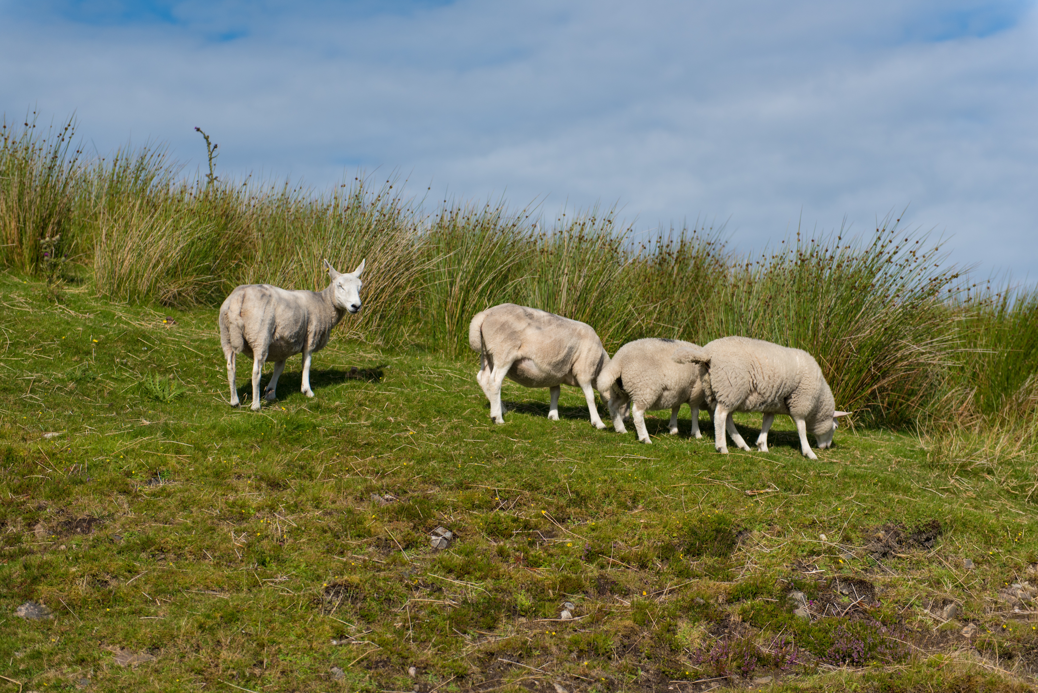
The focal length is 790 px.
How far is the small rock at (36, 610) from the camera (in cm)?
515.6
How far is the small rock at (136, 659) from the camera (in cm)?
471.1
